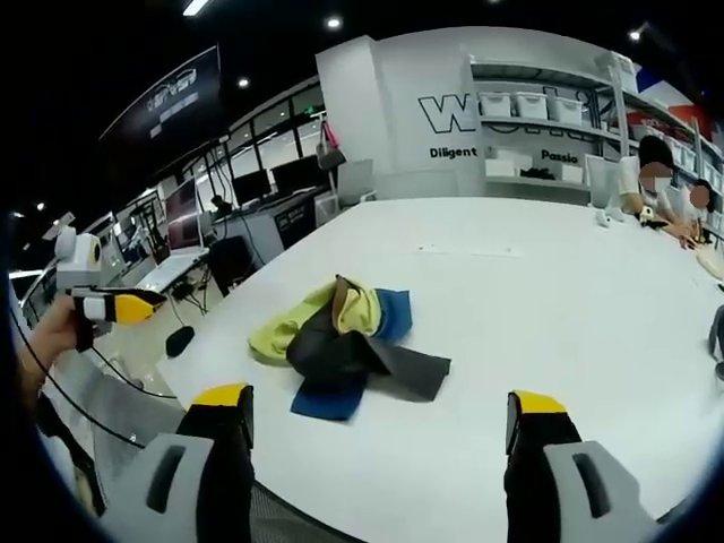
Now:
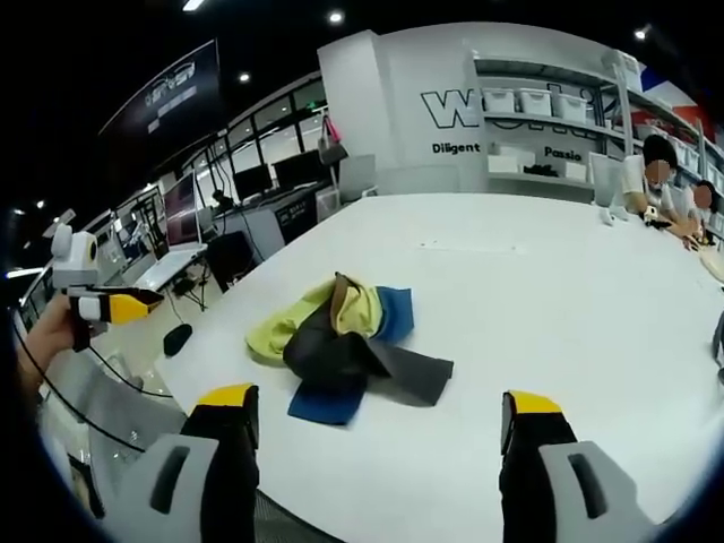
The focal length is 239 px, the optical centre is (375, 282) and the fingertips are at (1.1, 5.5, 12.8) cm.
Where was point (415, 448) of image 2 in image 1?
[415, 442]
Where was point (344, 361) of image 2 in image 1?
[345, 359]
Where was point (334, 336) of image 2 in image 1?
[335, 336]
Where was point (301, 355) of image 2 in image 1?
[302, 355]
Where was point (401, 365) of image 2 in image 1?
[400, 363]
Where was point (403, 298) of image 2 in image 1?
[401, 299]
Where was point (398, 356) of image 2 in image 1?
[397, 354]
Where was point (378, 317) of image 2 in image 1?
[377, 317]
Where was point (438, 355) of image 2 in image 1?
[435, 353]
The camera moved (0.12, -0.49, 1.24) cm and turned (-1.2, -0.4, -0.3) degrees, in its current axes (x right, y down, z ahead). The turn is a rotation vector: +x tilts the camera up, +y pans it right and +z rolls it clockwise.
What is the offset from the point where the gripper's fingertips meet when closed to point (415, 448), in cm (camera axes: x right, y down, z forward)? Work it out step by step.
Match in image 1: (415, 442)
Lens distortion: too large to triangulate
Depth by eye ≈ 20.0 cm
Right of the camera ≈ 4.1 cm
Down from the camera ≈ 17.1 cm
From the fingertips = (right, down, depth) - fingertips = (4.1, 17.1, 20.0) - (1.1, 5.5, 12.8) = (3.0, 11.6, 7.2) cm
Between the fingers? no
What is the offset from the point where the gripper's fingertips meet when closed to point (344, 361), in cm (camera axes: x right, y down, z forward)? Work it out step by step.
Match in image 1: (345, 359)
Lens distortion: small
With the camera's turn undone = (345, 359) rotated by (1.2, 0.4, 0.3) degrees = (346, 353)
Parallax in y = 353 - 361 = -8 px, too small to triangulate
Depth by eye ≈ 26.2 cm
Right of the camera ≈ -3.6 cm
Down from the camera ≈ 9.1 cm
From the fingertips = (right, down, depth) - fingertips = (-3.6, 9.1, 26.2) - (1.1, 5.5, 12.8) = (-4.7, 3.6, 13.4) cm
Between the fingers? no
